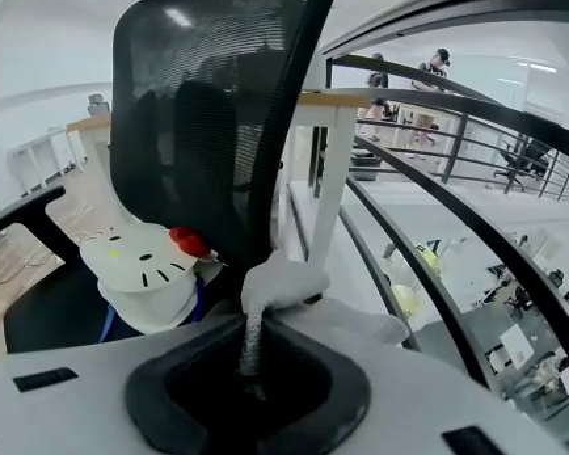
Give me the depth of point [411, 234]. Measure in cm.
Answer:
155.6 cm from the camera.
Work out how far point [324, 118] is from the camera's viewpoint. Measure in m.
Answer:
0.413 m.
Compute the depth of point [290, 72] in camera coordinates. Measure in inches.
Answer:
6.6 in, roughly.
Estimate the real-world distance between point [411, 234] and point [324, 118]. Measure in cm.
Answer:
152.9 cm
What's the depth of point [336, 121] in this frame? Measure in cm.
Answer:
Looks like 42.0 cm.
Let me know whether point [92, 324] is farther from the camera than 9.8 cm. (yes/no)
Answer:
yes
